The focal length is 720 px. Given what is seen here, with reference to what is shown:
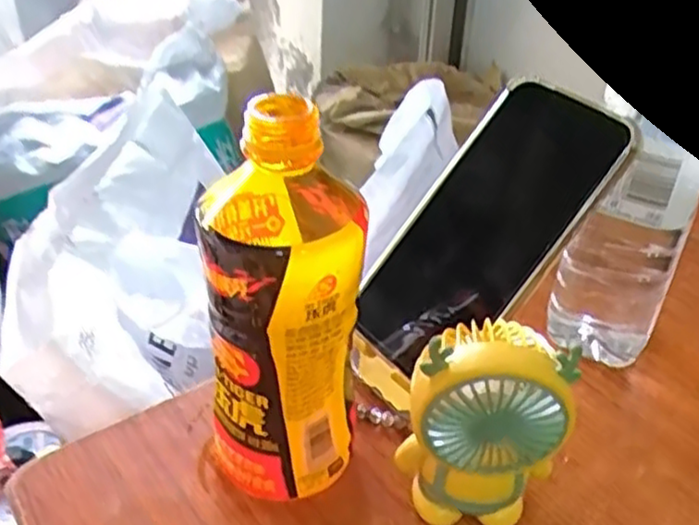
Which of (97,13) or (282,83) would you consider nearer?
(97,13)

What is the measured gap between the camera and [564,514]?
35.3 cm

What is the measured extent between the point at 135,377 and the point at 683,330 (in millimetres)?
374

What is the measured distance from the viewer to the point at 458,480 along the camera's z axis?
327 millimetres

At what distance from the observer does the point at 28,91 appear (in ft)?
3.760

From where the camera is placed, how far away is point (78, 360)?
44.6cm

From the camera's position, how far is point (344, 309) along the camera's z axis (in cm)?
30.3

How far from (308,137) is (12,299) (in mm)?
360

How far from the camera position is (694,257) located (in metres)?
0.536

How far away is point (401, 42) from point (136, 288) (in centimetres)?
105.0

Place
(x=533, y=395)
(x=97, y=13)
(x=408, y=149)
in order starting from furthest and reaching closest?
(x=97, y=13) > (x=408, y=149) > (x=533, y=395)

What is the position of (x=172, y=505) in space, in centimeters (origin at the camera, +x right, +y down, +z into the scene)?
(-8.5, 11.7, 34.8)

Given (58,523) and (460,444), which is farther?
(58,523)

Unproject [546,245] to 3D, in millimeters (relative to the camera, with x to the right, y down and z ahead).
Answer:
(97, -8, 354)

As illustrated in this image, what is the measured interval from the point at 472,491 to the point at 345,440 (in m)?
0.066

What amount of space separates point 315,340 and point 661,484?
204 mm

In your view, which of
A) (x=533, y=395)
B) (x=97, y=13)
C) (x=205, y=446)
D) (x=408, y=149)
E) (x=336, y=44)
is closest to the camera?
(x=533, y=395)

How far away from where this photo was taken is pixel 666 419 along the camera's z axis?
1.341 feet

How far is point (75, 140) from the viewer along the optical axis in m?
0.937

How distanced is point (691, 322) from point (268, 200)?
0.307m

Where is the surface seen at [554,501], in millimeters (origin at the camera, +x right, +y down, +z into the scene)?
(102, 119, 358)

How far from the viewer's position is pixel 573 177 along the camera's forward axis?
1.170 feet

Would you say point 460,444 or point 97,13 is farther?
point 97,13
